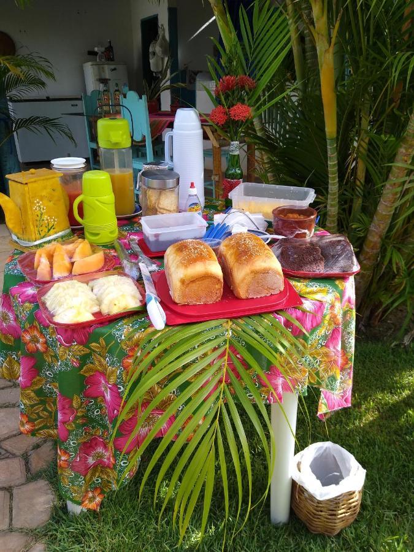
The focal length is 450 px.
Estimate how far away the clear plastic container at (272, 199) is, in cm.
168.0
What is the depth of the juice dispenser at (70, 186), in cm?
151.8
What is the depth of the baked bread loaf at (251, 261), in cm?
109.6
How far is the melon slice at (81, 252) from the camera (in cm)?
130.7
